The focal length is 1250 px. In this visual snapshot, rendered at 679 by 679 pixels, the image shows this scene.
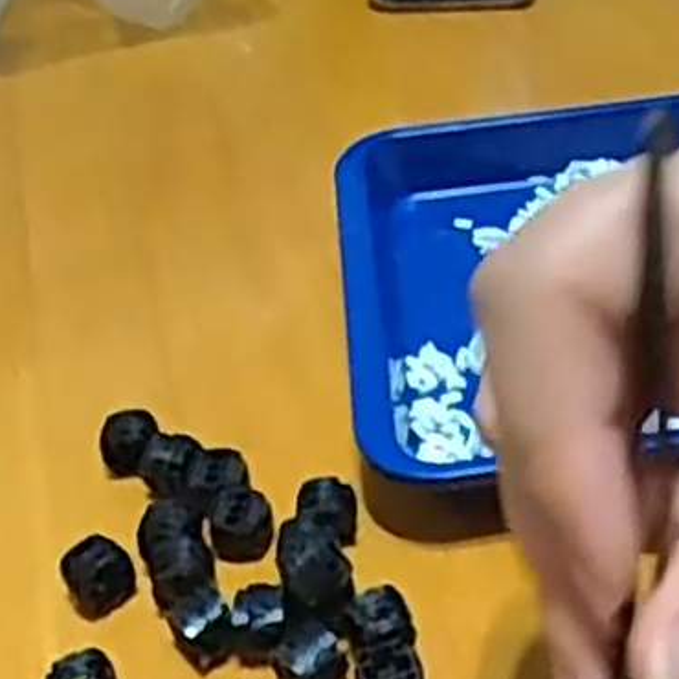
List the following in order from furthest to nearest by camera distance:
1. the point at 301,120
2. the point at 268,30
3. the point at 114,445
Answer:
the point at 268,30 → the point at 301,120 → the point at 114,445

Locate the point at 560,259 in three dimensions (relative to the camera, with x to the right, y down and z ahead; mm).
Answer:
(30, -11, 168)

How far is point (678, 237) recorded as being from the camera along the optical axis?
0.555 ft

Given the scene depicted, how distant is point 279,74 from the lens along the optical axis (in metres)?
0.516

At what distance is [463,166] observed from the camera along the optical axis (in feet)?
1.423

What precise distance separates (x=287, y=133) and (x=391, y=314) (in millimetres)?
131

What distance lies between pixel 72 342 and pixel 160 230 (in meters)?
0.056

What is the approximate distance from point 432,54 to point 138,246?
159 millimetres

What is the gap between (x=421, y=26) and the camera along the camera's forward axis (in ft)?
1.769

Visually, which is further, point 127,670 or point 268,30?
point 268,30

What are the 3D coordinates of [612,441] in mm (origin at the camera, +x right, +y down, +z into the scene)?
(36, 14, 167)

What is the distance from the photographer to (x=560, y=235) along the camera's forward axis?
17.0 centimetres

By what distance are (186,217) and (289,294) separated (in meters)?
0.063

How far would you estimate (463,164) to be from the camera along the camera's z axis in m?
0.434

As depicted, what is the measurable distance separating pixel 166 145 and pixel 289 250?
87 mm

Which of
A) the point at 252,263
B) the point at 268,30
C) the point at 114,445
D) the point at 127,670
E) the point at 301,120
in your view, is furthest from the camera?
the point at 268,30

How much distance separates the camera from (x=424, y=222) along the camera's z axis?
43.2cm

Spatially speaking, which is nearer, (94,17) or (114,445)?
(114,445)

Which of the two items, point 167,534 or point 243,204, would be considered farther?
point 243,204

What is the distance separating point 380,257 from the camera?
1.306ft

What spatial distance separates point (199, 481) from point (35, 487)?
5.4 cm

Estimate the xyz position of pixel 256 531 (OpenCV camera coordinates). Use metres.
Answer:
(-0.021, 0.049, 0.330)

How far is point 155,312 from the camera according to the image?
417 mm
